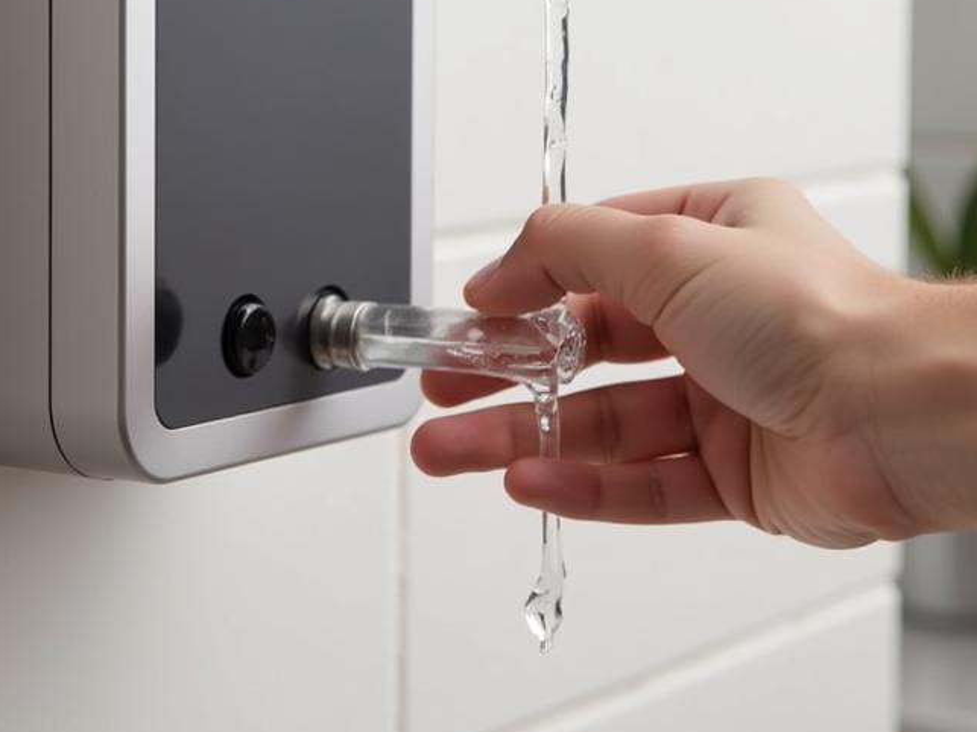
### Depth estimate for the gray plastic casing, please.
It's 81.6 centimeters away.

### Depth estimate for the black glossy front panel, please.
It's 86.5 centimeters away.

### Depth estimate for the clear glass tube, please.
It's 86.4 centimeters away.

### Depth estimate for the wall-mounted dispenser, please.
It's 81.4 centimeters away.

